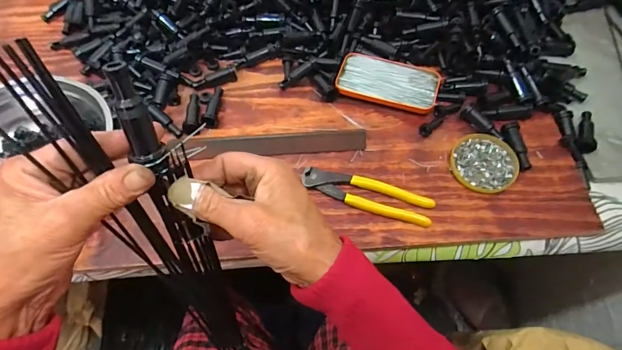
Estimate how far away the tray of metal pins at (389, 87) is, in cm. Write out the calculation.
Edge pixels: (339, 70), (437, 94)
Actual size across the view ~ 14.9 cm
Size in the image = sqrt((437 - 339)**2 + (94 - 70)**2) = 101 px
Focal length ~ 380 px
Depth = focal length * actual size / size in the image = 380 * 14.9 / 101 = 56.1 cm
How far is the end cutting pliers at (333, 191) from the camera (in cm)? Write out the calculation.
Edge pixels: (301, 178), (430, 220)
Actual size across the view ~ 17.2 cm
Size in the image = sqrt((430 - 301)**2 + (220 - 178)**2) = 136 px
Depth = focal length * actual size / size in the image = 380 * 17.2 / 136 = 48.1 cm
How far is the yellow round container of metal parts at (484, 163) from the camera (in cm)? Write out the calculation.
Edge pixels: (449, 164), (519, 164)
Actual size across the view ~ 9.3 cm
Size in the image = 519 - 449 = 70 px
Depth = focal length * actual size / size in the image = 380 * 9.3 / 70 = 50.5 cm
